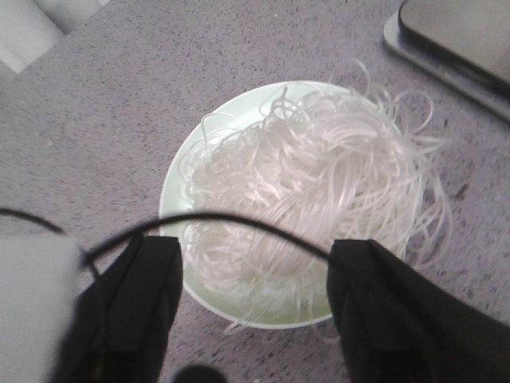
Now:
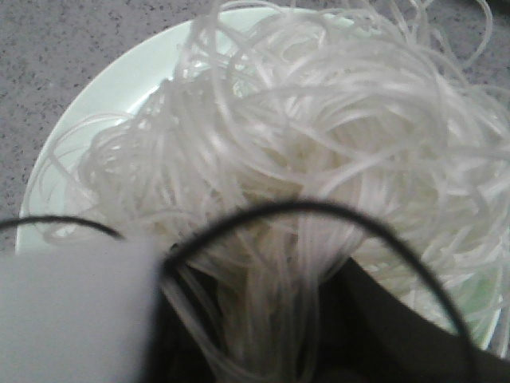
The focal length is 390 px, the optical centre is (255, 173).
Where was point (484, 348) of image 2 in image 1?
hidden
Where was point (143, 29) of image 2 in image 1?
[248, 81]
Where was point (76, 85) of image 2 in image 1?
[204, 110]
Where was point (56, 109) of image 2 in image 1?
[191, 122]
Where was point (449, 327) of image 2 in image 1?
hidden
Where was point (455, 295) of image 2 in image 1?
hidden
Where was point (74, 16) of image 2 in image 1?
[211, 68]
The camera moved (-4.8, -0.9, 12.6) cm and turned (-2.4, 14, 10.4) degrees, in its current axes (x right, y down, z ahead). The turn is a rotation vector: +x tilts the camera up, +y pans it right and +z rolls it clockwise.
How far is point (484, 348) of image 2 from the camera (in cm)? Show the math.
Same point in image 1: hidden, so can't triangulate
Estimated depth: about 13.7 cm
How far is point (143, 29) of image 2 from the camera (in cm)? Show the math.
Same point in image 1: (248, 81)
Lens distortion: small
Corrected for the turn = (248, 81) rotated by (2.4, -14, -10.4) degrees = (131, 71)
Shift in y = 71 - 29 = 42 px
Pixels from centre = 71 - 173 = -102 px
Depth = (focal length * move down - pixels from centre * move ahead) / shift = (390 * (-0.9) - (-102) * 12.6) / 42 = (-351 - (-1285.2)) / 42 = 934.2 / 42 = 22.2 cm
